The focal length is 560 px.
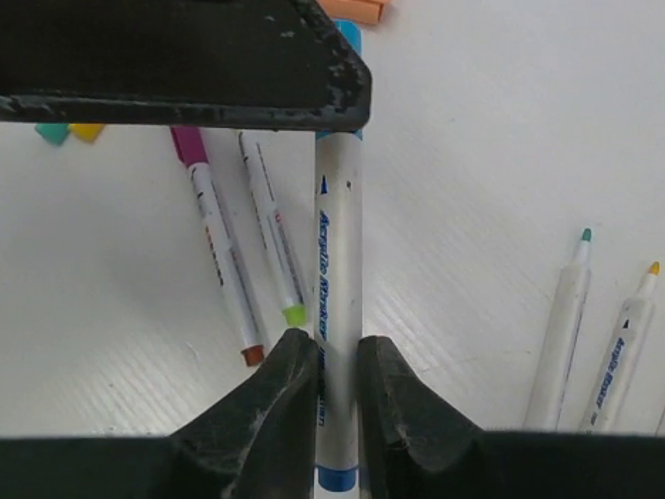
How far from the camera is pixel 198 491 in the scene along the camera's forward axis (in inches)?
1.59

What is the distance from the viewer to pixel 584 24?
289 mm

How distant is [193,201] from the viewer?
10.78 inches

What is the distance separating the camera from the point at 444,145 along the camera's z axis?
0.28 metres

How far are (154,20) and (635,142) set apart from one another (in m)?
0.25

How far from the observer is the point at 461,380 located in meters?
0.24

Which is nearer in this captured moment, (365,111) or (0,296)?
(365,111)

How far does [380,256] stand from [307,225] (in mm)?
38

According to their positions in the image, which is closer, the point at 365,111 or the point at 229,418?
the point at 229,418

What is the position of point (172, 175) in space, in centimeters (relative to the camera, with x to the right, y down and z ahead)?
(-7.8, -3.6, 27.8)

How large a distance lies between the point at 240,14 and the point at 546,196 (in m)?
0.20

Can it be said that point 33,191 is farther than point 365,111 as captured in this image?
Yes

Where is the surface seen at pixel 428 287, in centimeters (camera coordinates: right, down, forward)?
(4.4, 1.8, 25.7)

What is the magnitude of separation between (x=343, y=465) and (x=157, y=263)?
161 millimetres

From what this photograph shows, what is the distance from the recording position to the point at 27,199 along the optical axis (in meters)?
0.28

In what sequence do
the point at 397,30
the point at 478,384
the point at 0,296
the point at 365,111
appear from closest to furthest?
the point at 365,111, the point at 478,384, the point at 0,296, the point at 397,30

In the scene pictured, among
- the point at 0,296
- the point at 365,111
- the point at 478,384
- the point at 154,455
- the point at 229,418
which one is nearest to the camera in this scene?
the point at 154,455

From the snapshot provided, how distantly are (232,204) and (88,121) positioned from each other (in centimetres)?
17.9

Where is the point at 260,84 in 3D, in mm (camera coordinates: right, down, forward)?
(-14, -32, 109)

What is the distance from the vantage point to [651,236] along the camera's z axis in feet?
0.84

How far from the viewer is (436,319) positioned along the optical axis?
0.25 meters

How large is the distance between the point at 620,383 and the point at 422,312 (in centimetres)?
9.0

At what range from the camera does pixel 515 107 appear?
0.914 feet
